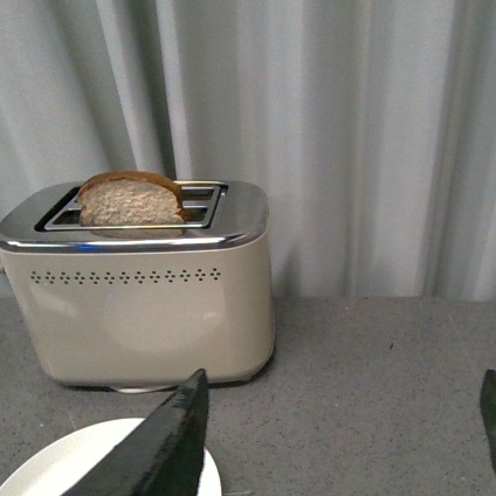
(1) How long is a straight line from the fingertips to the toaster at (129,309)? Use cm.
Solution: around 36.8 centimetres
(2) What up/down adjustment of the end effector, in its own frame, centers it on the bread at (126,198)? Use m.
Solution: 0.076 metres down
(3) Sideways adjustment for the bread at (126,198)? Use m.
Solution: 0.161 metres to the left
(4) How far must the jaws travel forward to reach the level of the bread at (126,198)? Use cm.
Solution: around 31.6 centimetres
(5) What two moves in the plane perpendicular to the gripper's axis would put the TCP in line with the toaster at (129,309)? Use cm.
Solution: 16.5 centimetres to the left, 17.1 centimetres down
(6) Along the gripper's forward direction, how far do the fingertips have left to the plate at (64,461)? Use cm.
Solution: around 19.7 centimetres
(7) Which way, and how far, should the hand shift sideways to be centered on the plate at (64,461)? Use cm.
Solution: 21.6 centimetres to the left
